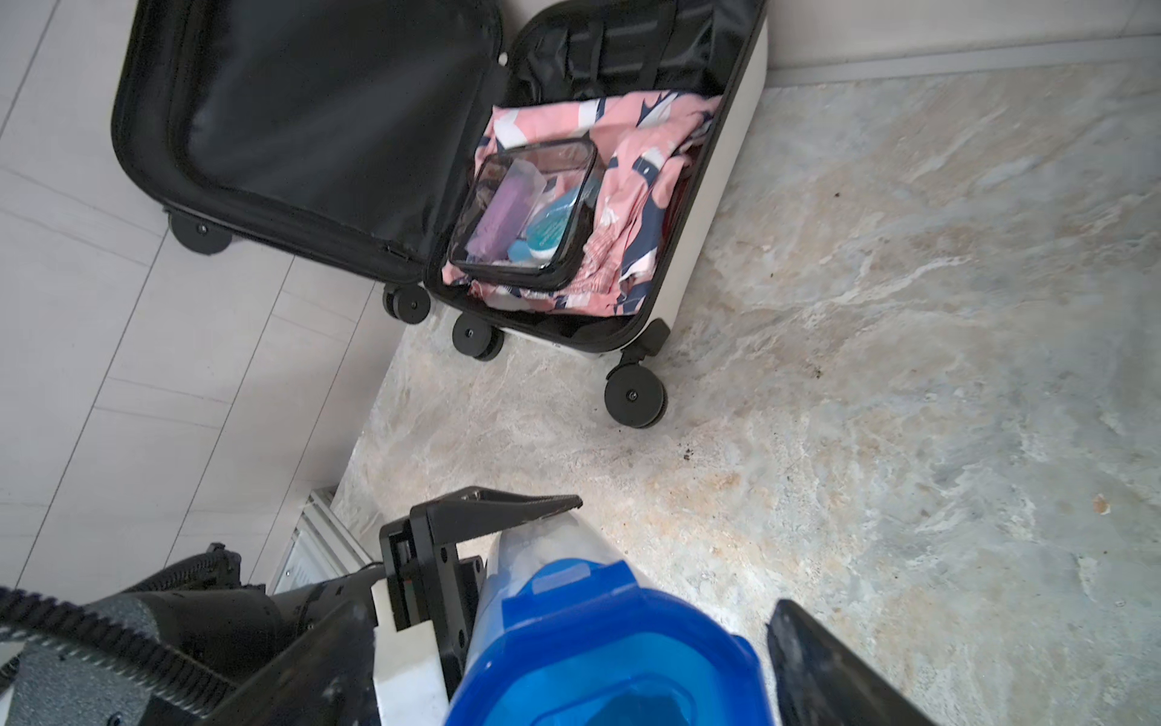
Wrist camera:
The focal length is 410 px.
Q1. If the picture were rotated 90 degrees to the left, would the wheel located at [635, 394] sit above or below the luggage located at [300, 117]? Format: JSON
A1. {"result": "above"}

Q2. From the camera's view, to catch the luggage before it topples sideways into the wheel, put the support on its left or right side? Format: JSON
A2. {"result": "right"}

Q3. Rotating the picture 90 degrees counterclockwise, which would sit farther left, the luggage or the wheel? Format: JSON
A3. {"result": "the luggage"}

